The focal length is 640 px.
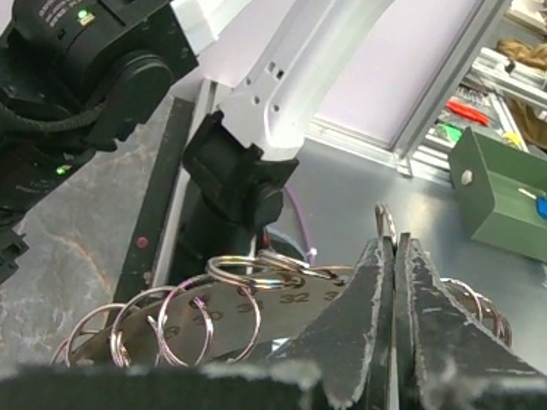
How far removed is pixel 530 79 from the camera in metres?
1.373

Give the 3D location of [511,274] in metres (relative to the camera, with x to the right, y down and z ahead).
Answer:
(0.314, 0.094, 0.806)

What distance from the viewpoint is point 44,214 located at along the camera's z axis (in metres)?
0.609

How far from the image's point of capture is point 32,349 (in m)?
0.512

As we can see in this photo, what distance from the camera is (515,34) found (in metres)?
1.466

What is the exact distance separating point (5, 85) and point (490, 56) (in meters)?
1.199

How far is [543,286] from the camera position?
81.4 cm

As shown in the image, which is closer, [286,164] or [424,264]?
[424,264]

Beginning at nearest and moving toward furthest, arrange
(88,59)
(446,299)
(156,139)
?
(446,299)
(88,59)
(156,139)

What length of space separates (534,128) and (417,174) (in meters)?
0.606

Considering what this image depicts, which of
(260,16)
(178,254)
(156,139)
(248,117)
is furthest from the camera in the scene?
(260,16)

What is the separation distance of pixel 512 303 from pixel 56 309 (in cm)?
51.2

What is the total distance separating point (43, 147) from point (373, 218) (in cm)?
49.1

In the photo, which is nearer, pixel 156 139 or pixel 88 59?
pixel 88 59

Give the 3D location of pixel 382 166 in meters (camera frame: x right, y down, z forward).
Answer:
(0.154, -0.055, 0.885)

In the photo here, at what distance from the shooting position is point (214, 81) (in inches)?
34.42

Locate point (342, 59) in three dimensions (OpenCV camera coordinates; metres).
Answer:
(0.056, -0.117, 0.502)

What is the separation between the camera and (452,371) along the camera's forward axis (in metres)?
0.073

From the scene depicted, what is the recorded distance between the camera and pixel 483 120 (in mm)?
1113

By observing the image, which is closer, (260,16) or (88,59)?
(88,59)

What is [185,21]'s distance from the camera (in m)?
0.351

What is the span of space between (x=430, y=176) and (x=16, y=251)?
1.978ft

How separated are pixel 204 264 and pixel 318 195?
0.710 feet
